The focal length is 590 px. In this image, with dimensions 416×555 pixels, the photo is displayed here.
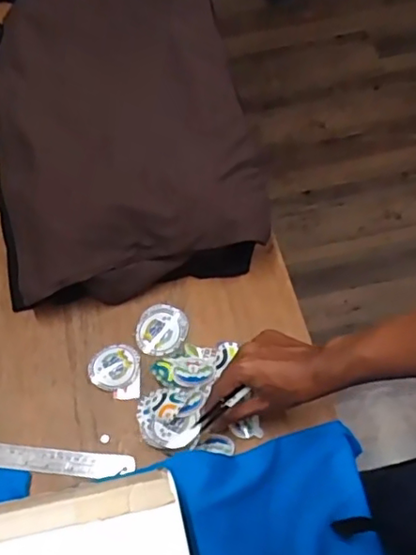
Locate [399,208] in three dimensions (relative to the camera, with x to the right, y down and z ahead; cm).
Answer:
(55.4, -19.4, 177.5)

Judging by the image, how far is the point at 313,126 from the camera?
185.1cm

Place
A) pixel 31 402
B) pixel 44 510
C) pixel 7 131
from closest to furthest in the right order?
pixel 44 510 → pixel 31 402 → pixel 7 131

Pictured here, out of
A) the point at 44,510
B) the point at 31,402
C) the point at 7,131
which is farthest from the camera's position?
the point at 7,131

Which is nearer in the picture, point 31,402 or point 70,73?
point 31,402

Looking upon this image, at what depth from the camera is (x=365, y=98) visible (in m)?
1.962

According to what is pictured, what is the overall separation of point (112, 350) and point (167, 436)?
13.5cm

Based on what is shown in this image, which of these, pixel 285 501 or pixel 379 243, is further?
pixel 379 243

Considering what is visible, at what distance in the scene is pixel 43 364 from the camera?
73.5 cm

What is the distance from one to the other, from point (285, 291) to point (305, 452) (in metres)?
0.207

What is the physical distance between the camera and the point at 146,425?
686 mm

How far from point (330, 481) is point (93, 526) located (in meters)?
0.307

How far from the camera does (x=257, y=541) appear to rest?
0.600 meters

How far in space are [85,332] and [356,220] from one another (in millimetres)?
1199

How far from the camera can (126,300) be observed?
0.768 metres

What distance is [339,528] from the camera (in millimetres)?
611

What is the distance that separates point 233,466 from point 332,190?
130.3 centimetres

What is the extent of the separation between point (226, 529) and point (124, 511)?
13.6cm

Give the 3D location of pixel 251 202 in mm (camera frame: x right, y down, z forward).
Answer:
(52, -90, 745)

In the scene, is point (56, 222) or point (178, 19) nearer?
point (56, 222)

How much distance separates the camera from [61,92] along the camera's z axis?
869 millimetres

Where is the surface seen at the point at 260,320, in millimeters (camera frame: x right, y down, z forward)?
(66, 57, 753)

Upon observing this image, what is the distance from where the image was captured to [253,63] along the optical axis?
75.19 inches
